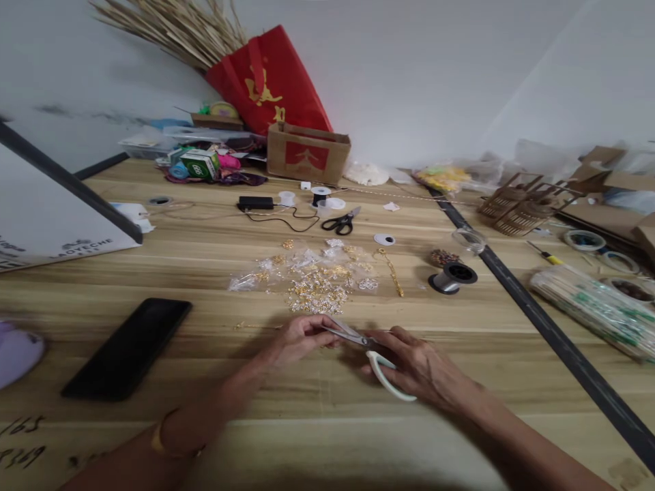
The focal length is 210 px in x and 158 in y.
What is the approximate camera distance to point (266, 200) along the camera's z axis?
0.596m

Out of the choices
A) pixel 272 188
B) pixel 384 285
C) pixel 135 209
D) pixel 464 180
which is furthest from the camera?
pixel 464 180

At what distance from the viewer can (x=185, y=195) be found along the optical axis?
0.635m

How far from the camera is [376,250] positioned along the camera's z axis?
526mm

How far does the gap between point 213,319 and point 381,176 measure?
84.8 centimetres

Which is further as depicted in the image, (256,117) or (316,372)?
(256,117)

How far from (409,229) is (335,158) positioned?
37.9 cm

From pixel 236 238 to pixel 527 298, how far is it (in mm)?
688

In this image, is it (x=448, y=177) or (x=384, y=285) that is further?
(x=448, y=177)

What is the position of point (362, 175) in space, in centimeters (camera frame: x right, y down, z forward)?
(14.0, -36.3, 84.1)

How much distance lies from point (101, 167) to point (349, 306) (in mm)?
938

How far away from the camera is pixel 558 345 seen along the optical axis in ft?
1.241

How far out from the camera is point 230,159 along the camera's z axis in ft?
2.479

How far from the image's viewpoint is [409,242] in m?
0.577

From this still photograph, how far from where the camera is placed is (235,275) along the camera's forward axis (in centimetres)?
42.3

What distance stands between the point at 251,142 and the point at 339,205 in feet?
1.539

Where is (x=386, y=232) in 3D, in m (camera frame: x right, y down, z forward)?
(0.165, -0.047, 0.592)

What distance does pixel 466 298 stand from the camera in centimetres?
44.2

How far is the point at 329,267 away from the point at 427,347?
25.2cm

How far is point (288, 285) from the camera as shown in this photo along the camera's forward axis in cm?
41.6

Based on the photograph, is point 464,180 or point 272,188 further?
point 464,180

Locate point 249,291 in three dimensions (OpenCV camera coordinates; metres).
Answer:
(-0.148, 0.116, 0.399)

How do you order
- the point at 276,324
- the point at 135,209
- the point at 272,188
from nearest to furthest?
the point at 276,324, the point at 135,209, the point at 272,188
